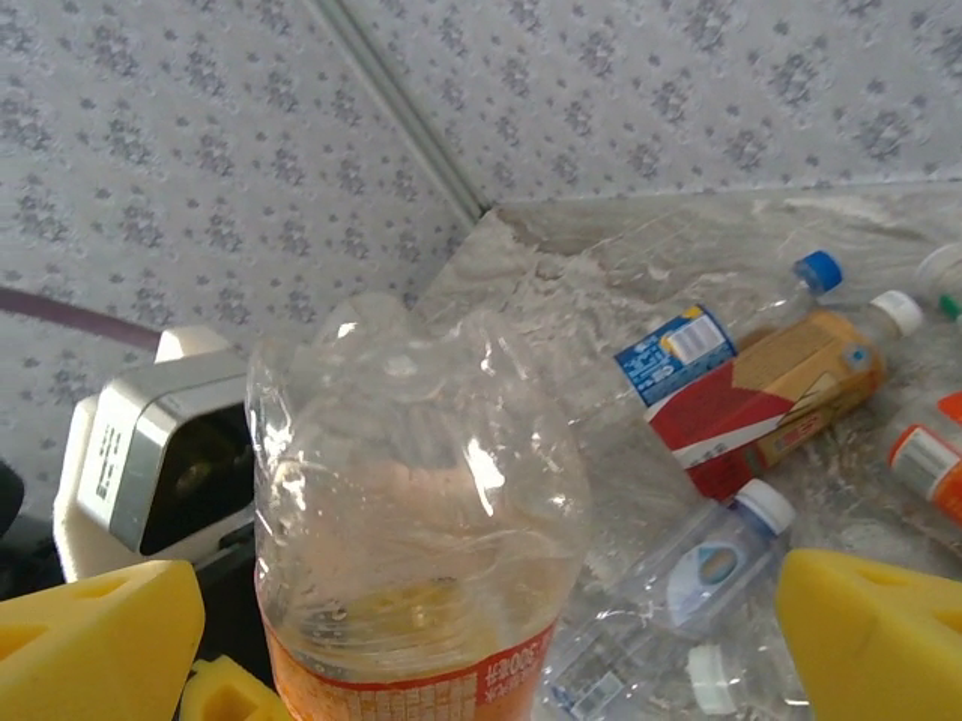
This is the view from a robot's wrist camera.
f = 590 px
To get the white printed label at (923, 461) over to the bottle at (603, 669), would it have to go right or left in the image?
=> left
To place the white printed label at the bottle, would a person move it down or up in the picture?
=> down
